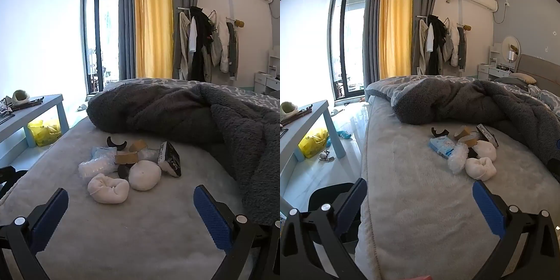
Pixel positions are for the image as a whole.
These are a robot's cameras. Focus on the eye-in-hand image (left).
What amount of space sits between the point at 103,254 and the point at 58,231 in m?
0.075

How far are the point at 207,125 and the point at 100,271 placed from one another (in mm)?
380

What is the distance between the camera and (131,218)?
212 millimetres

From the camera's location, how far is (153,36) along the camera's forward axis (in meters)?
1.604

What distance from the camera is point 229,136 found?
293 millimetres

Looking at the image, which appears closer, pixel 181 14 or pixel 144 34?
pixel 181 14

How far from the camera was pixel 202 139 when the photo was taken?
38.7cm

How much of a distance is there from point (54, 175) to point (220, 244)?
305mm

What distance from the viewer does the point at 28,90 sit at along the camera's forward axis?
114.1 cm

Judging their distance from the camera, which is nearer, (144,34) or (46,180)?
(46,180)

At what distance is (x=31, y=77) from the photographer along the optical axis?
113.8cm

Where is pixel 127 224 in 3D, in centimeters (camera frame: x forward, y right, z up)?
(20.2, -1.7, -12.3)

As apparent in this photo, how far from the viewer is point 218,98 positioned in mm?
349

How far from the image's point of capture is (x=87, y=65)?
7.239 feet

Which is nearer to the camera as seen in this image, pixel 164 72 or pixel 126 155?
pixel 126 155

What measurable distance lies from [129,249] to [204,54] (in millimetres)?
1938

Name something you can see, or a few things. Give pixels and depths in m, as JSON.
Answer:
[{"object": "bed", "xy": [131, 250], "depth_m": 0.165}, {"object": "grey blanket", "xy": [257, 144], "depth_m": 0.229}]

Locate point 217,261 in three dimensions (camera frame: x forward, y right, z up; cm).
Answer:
(14.1, 10.8, -16.1)
